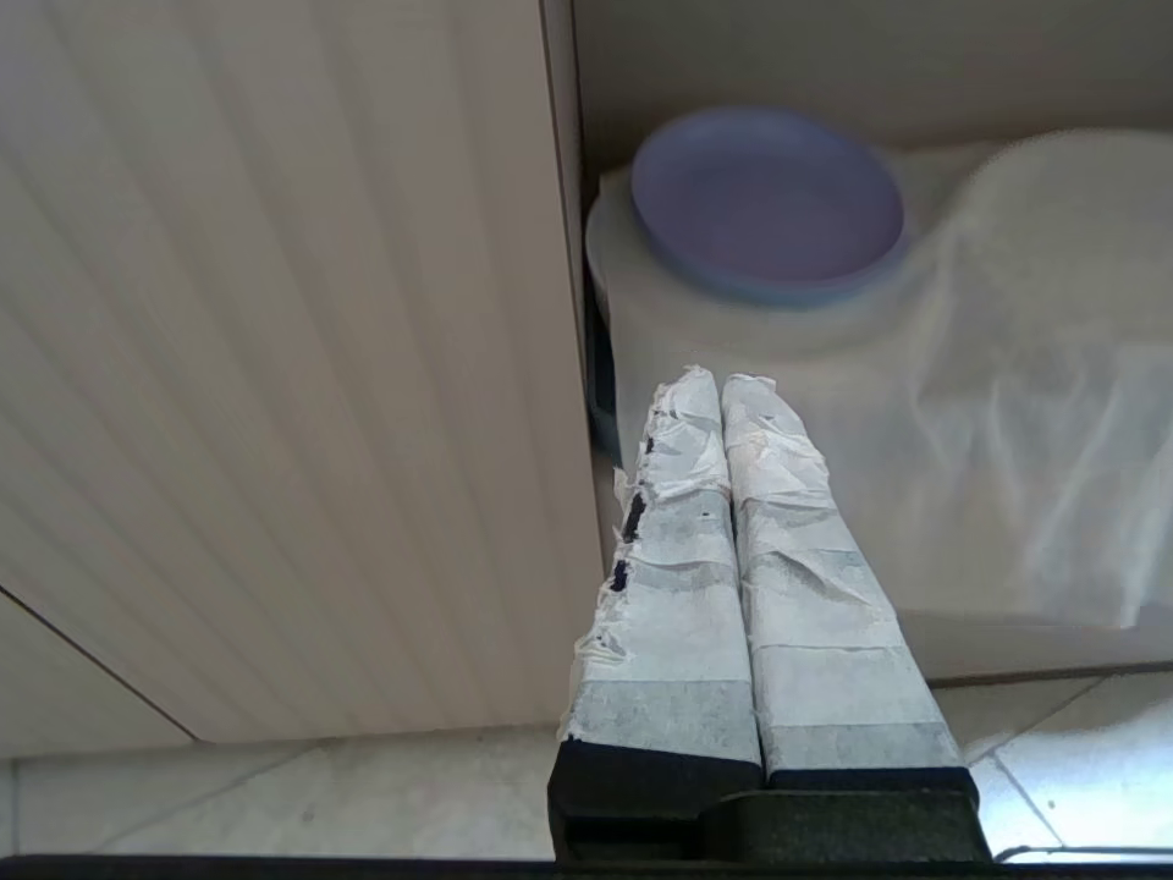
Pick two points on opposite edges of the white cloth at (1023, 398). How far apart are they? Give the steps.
True span: about 36.5 cm
Edge pixels: (1000, 151), (1045, 617)
Span in pixels = sqrt((1045 - 1000)^2 + (617 - 151)^2) = 468 px
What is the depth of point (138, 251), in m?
0.33
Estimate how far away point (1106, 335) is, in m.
0.51
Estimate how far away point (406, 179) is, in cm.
31.4
